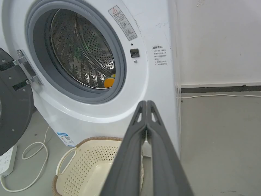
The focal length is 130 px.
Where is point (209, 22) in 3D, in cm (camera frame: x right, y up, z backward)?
(41.4, 39.9, -65.5)

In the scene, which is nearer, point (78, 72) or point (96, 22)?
point (96, 22)

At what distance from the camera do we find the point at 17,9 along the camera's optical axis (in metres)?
0.39

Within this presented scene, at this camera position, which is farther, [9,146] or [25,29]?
[9,146]

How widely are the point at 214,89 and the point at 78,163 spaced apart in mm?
889

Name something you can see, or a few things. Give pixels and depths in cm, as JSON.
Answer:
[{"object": "power strip", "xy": [4, 163], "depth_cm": 78.0}]

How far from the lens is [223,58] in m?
0.72

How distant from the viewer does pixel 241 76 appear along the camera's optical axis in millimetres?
743

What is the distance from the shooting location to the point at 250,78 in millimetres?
730

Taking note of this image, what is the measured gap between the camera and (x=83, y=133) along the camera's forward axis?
632 mm

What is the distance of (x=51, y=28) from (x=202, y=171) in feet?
2.58

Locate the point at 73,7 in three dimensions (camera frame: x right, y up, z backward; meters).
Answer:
(-0.139, 0.219, -0.326)

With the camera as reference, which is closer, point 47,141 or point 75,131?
point 75,131

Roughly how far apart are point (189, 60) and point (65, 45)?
2.212 ft

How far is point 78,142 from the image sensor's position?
2.291 feet

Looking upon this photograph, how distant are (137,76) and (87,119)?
1.006ft

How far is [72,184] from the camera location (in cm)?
53.7

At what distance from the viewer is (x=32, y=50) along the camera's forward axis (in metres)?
0.46
